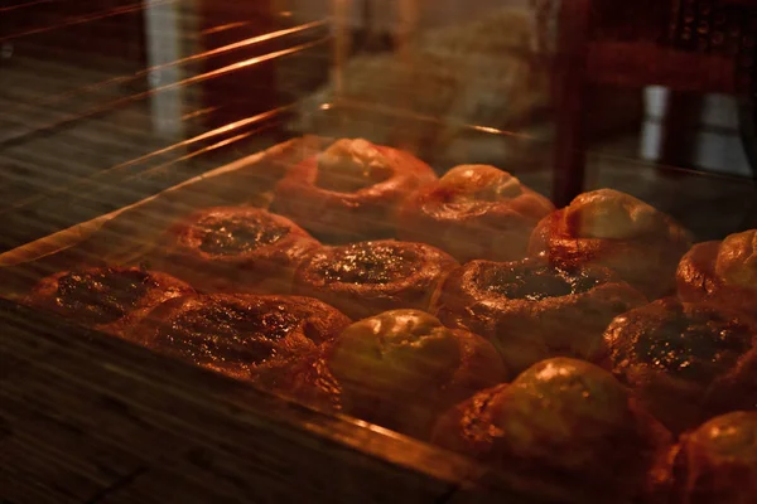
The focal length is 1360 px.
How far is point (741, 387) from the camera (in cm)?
58.2
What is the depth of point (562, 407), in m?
0.519
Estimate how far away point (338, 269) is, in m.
0.724
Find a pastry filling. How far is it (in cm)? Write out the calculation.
Position in the image: (228, 333)
Edge pixels: (159, 339), (299, 323)
Size in the image = √((299 − 159)² + (339 − 323)²) = 141 px
Real size ≈ 6.5 cm
Depth = focal length × real size / size in the image = 1360 × 6.5 / 141 = 62.7 cm
